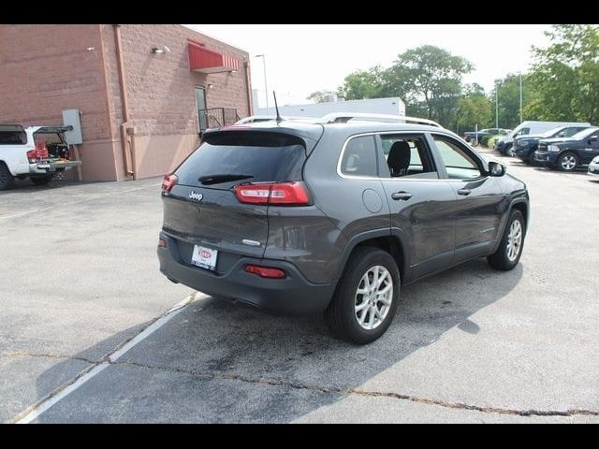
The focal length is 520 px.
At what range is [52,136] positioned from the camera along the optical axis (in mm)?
16453

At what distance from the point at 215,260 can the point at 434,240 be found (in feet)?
6.46

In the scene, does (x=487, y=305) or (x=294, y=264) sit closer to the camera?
(x=294, y=264)

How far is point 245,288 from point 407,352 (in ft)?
4.30

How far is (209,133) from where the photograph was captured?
427 cm

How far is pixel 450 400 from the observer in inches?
124

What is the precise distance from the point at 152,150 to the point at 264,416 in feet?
53.4

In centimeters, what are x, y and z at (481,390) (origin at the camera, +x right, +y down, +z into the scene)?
(114, 104, 326)

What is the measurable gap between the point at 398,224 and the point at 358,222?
493mm

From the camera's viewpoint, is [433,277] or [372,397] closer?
[372,397]

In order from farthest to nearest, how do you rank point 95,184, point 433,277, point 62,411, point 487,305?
point 95,184, point 433,277, point 487,305, point 62,411

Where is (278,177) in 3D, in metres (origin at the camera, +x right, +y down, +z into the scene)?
(-0.14, -0.32, 3.53)

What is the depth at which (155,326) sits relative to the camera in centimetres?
441

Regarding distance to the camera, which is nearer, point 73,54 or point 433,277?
point 433,277

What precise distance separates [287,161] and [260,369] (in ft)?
4.79

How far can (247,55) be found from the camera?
25.4 m

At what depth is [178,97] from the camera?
19.6 metres

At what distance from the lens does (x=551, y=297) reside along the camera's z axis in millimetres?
4930

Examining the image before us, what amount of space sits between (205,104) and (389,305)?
19.2 m

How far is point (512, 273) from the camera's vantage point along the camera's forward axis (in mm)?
5785

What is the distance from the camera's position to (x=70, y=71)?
1616 centimetres

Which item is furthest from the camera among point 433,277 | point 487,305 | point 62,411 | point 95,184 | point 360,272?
point 95,184

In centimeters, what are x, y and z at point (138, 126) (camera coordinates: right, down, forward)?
(-538, -326, 1731)
